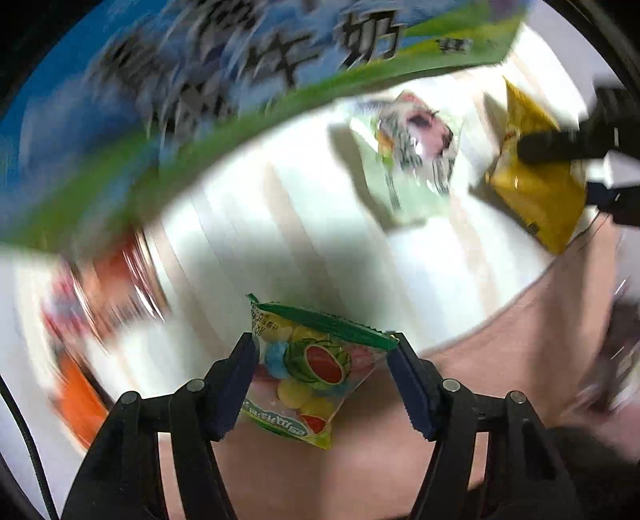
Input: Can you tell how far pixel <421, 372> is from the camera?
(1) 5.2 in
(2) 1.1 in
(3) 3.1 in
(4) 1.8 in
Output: 3
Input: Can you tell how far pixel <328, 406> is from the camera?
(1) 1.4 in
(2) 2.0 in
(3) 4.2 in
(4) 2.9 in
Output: 3
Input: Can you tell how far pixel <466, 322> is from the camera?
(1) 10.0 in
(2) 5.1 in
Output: 2
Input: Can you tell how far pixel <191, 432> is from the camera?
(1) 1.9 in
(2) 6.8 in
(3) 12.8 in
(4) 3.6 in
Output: 1
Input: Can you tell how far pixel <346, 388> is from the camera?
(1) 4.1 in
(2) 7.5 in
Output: 1
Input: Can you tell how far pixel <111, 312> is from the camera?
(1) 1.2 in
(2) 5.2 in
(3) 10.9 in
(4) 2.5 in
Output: 2
